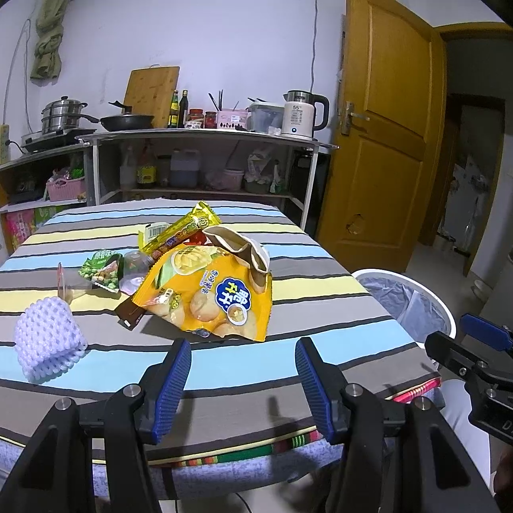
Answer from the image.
The real width of the yellow wrapper @ (204,290) is roughly 4.7 in.
Checking the white trash bin against the yellow wrapper @ (204,290), the farther from the camera turns out to be the white trash bin.
